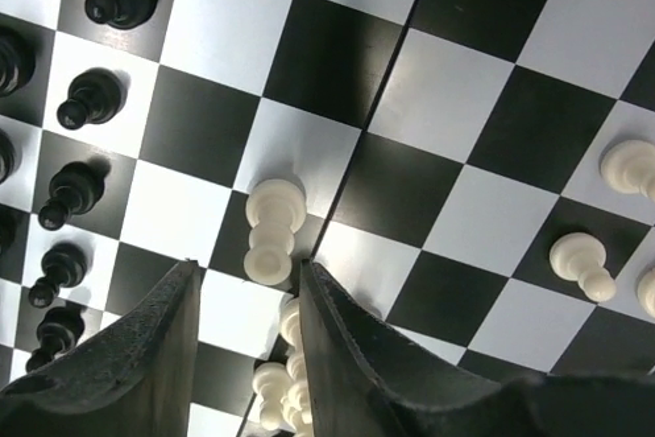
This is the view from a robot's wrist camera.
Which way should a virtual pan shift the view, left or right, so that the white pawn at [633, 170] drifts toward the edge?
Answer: left
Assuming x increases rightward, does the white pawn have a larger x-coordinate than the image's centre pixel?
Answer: yes
